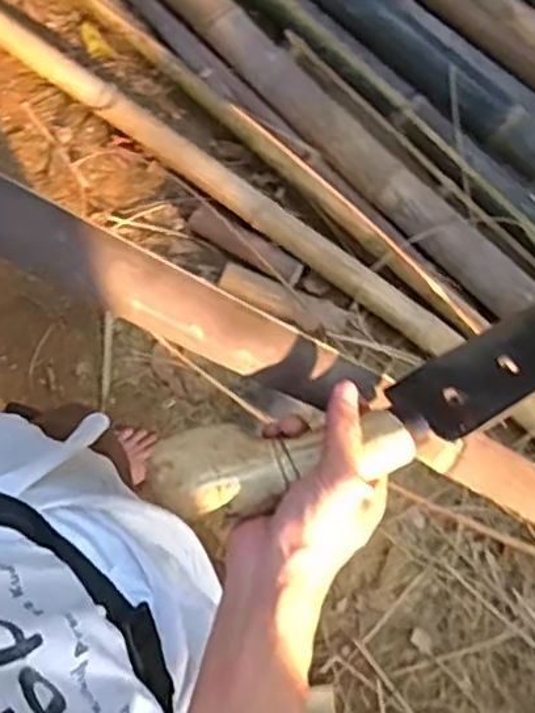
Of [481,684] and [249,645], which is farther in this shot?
[481,684]

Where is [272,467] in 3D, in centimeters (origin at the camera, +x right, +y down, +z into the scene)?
(0.2, 6.5, 45.4)

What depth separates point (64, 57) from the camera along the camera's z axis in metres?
1.537

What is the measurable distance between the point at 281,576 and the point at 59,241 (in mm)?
217

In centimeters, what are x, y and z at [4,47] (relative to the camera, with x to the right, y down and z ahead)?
(-57.9, -67.9, 153.2)

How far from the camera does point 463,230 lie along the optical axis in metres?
1.437

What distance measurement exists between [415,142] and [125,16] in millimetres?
678

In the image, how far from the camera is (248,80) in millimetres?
1499

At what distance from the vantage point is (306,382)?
0.488m

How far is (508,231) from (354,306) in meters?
0.332

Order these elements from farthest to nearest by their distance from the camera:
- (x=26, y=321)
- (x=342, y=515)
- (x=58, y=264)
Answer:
1. (x=26, y=321)
2. (x=342, y=515)
3. (x=58, y=264)

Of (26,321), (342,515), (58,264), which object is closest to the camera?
(58,264)

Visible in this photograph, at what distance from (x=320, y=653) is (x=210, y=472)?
1100mm

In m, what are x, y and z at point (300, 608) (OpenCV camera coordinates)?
(0.017, 0.134, 0.422)

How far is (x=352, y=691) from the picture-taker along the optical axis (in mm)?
1427

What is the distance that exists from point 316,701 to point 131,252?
1.189m

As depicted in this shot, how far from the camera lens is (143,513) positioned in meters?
0.597

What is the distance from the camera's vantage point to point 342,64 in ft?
4.936

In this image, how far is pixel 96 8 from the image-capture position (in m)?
1.531

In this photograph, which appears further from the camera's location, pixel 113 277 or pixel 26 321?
pixel 26 321

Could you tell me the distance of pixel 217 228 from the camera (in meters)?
1.485

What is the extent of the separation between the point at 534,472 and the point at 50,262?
45.7 centimetres

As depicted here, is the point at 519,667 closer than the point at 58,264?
No
